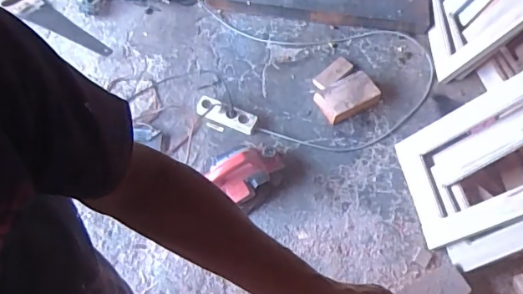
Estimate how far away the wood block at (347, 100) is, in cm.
163.7
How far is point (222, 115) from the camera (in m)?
1.57
